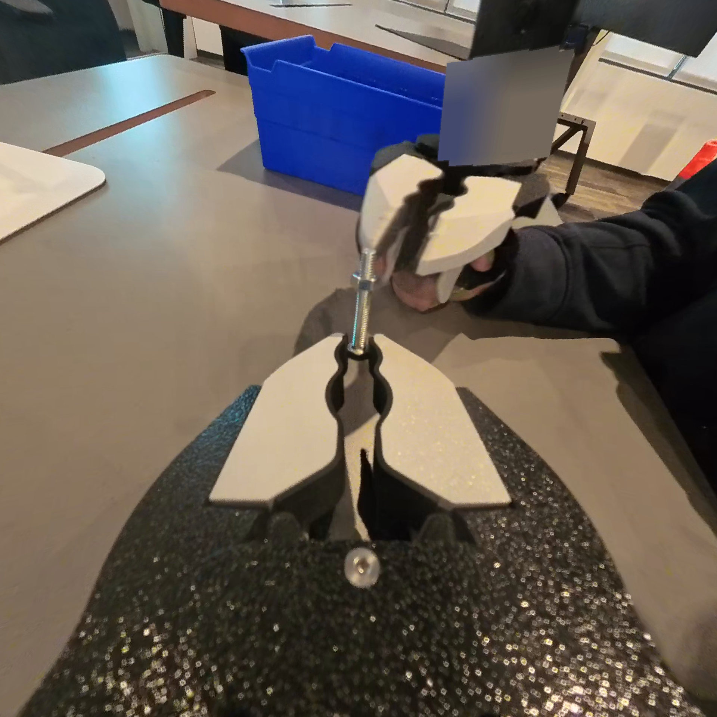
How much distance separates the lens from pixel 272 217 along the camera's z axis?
1.008ft

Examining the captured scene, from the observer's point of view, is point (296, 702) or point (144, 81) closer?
point (296, 702)

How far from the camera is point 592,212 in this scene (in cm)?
248.0

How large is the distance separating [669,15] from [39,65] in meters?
3.051

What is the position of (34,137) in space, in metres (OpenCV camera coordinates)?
(-0.341, -0.232, 0.316)

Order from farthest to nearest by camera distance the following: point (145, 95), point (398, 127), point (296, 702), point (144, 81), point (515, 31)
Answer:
1. point (144, 81)
2. point (145, 95)
3. point (398, 127)
4. point (515, 31)
5. point (296, 702)

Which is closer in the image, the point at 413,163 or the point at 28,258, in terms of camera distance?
the point at 413,163

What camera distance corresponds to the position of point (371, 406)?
0.628ft

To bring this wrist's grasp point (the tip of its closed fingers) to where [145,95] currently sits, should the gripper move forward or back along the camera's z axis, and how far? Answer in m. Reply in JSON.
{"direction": "forward", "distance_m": 0.304}

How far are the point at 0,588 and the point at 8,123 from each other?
469mm

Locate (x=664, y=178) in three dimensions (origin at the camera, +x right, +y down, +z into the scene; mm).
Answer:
(3334, -1965, 3281)

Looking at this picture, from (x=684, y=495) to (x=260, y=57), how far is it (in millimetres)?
519

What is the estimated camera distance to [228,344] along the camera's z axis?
7.91 inches

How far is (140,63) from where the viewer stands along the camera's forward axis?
539 mm

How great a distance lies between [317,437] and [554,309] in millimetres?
262

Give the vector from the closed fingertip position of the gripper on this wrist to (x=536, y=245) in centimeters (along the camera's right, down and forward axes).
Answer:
(14.5, -8.3, 10.1)

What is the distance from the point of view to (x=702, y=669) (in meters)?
0.137

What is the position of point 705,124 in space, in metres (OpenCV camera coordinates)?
(3.356, -2.260, 2.905)

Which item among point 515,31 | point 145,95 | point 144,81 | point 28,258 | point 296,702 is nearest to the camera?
point 296,702

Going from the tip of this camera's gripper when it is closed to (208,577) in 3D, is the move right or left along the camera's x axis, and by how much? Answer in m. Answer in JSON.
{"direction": "left", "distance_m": 0.024}

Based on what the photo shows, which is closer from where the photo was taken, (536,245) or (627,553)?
(627,553)

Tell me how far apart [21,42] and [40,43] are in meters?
0.086

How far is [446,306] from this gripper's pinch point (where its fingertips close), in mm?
152

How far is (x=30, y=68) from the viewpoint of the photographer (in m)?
0.665

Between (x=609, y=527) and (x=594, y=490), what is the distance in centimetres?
2.1

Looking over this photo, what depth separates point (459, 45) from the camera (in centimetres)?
85.0

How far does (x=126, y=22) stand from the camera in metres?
2.783
